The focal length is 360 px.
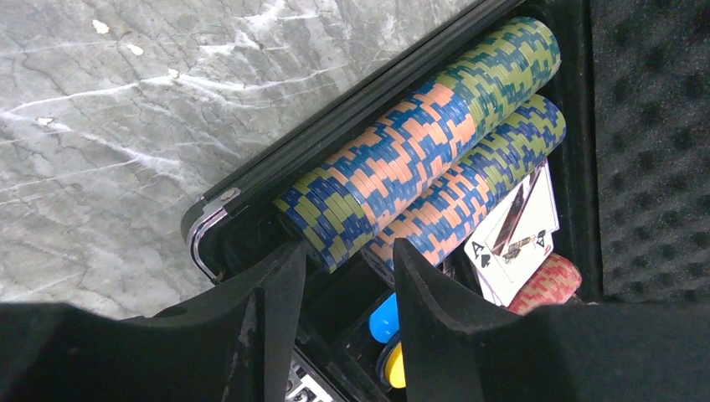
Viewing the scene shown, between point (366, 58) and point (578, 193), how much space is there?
0.18 metres

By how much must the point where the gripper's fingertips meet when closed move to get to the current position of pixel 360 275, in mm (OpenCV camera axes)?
(5, 22, 46)

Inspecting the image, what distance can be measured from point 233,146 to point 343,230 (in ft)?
0.20

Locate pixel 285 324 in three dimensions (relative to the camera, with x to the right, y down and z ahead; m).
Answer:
(-0.024, 0.039, 0.112)

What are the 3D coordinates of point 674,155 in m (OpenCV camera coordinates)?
(0.196, -0.027, 0.225)

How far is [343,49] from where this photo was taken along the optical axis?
0.552 feet

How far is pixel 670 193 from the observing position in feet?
0.80

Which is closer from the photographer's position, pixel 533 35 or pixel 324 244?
pixel 324 244

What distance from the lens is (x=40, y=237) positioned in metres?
0.12

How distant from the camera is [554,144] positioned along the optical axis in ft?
0.68

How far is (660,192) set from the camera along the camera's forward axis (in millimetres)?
246

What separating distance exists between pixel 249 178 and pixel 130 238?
5.4 cm

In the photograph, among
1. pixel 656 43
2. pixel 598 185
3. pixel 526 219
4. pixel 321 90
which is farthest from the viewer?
pixel 598 185

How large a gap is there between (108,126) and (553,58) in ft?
0.65

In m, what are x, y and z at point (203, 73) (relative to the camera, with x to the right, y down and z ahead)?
(-0.061, -0.048, 0.139)

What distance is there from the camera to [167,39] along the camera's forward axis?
0.13 meters

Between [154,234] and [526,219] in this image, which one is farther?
[526,219]

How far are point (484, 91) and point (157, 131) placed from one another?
0.14 meters

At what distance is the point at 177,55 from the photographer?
13.2 cm

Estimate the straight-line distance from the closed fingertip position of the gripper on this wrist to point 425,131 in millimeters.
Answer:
57

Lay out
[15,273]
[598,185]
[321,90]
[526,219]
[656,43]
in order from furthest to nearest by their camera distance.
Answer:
1. [598,185]
2. [526,219]
3. [656,43]
4. [321,90]
5. [15,273]

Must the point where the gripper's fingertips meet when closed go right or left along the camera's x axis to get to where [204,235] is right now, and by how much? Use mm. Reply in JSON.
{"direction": "left", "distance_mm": 47}

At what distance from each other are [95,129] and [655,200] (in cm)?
32.4

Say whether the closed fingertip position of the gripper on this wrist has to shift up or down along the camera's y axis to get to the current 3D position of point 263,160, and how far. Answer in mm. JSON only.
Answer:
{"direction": "up", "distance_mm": 34}

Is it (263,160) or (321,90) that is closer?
(263,160)

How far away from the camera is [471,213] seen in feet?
0.59

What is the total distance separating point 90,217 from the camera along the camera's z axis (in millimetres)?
132
